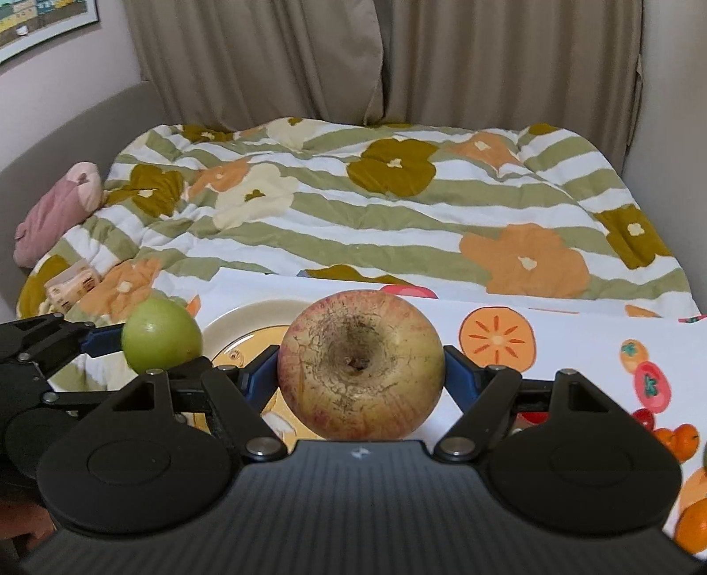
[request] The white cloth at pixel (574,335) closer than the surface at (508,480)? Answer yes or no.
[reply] no
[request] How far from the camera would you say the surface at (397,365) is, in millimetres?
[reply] Estimated at 110 millimetres.
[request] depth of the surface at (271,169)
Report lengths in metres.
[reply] The depth is 0.932 metres.
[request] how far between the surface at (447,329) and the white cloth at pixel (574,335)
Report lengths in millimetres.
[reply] 144 millimetres or so.
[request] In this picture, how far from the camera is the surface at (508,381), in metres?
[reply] Somewhere near 0.083 metres.
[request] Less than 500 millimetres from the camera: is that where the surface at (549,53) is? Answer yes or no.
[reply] no
